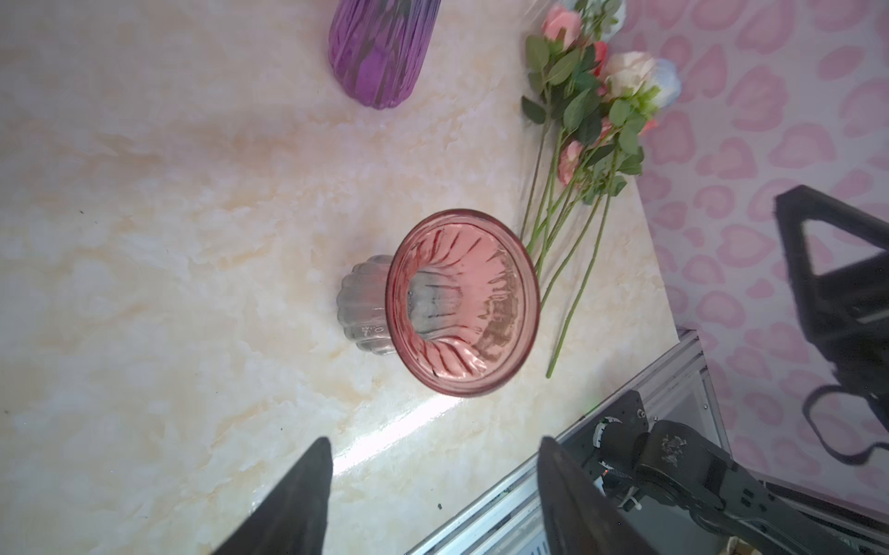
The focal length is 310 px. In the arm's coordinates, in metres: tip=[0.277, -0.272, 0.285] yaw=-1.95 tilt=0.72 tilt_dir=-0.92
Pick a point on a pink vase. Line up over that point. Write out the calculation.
Pink vase: at (477, 315)
Where the gripper would land: (326, 360)
Gap right in the image ≈ 0.070 m
Gap up in the image ≈ 0.042 m
Image right, in the arm's axes = (cos(yaw), sin(yaw)) = (cos(-1.95), sin(-1.95)) = (-0.370, -0.929)
Image up, in the arm's axes = (-sin(yaw), cos(yaw)) = (0.929, -0.370)
Move = gap right × image right + gap up × image up = 0.070 × (-0.370, -0.929) + 0.042 × (0.929, -0.370) = (0.013, -0.081) m
Target = tip + move = (0.277, -0.272) + (0.013, -0.081) = (0.290, -0.353) m
Distance to move = √(0.013² + (-0.081)²) = 0.082 m
Lined up already (within 0.02 m)? 0.082 ≥ 0.02, so no
